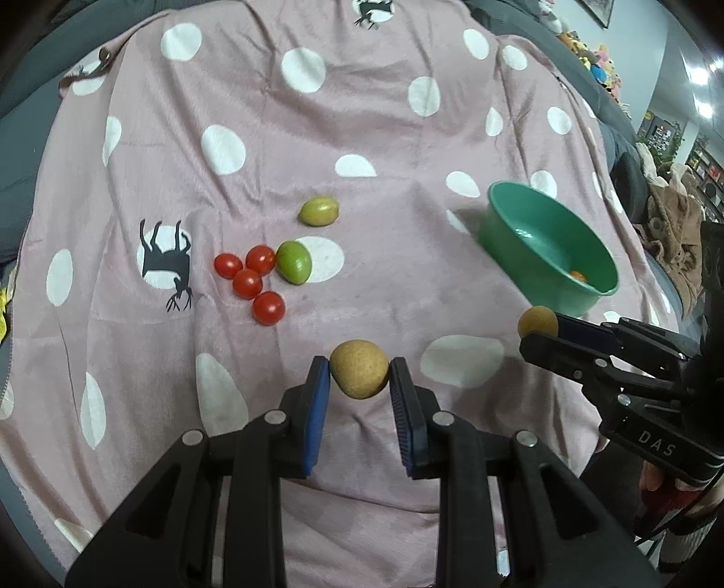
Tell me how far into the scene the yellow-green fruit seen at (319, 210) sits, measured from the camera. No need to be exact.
approximately 31 cm

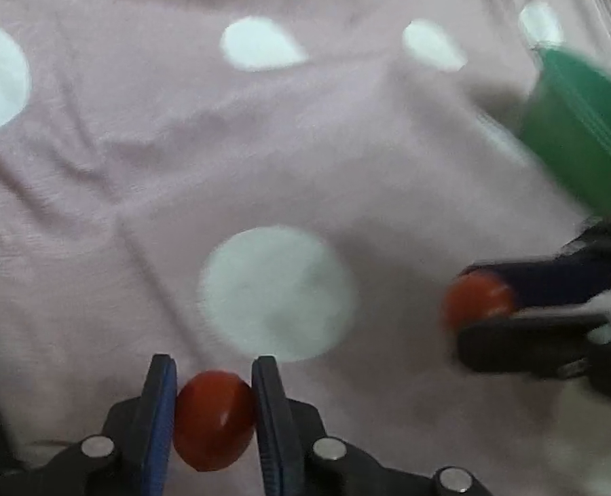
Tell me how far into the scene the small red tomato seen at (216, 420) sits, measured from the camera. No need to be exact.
approximately 10 cm

